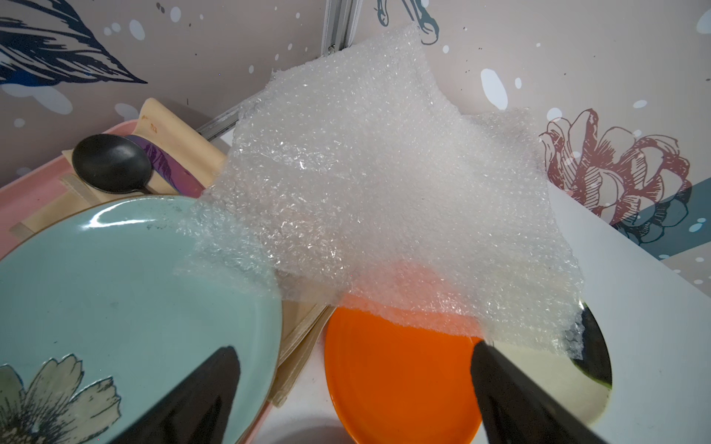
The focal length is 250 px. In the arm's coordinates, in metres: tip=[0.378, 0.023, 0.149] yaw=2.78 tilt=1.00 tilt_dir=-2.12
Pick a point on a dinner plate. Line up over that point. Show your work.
Dinner plate: pixel (112, 324)
Spot straight below the gripper: (309, 362)
Gap right in the image ~ -0.144 m
Gap up in the image ~ 0.022 m
Image right, in the arm's axes = (cos(yaw), sin(yaw)) = (cos(2.78), sin(2.78)) = (-0.935, 0.354)
Image up, in the arm's axes = (-sin(yaw), cos(yaw)) = (-0.354, -0.935)
Move = gap right * image right + gap up * image up = -0.144 * (-0.935, 0.354) + 0.022 * (-0.354, -0.935) = (0.127, -0.072) m
Target = tip + move = (0.378, 0.023) + (0.127, -0.072) = (0.505, -0.049) m
Length of the move = sqrt(0.127**2 + (-0.072)**2) = 0.146 m
Lined up before the move (within 0.02 m)? 0.146 >= 0.02, so no
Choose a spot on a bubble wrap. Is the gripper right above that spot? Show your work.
Bubble wrap: pixel (389, 195)
Spot straight below the gripper: (309, 362)
Gap right in the image ~ 0.055 m
Gap up in the image ~ 0.128 m
Image right, in the arm's axes = (cos(yaw), sin(yaw)) = (cos(2.78), sin(2.78)) = (-0.935, 0.354)
Image up, in the arm's axes = (-sin(yaw), cos(yaw)) = (-0.354, -0.935)
Move = gap right * image right + gap up * image up = 0.055 * (-0.935, 0.354) + 0.128 * (-0.354, -0.935) = (-0.097, -0.100) m
Target = tip + move = (0.378, 0.023) + (-0.097, -0.100) = (0.281, -0.077) m
Length of the move = sqrt((-0.097)**2 + (-0.100)**2) = 0.139 m
Lined up (within 0.02 m)? 0.139 >= 0.02, so no
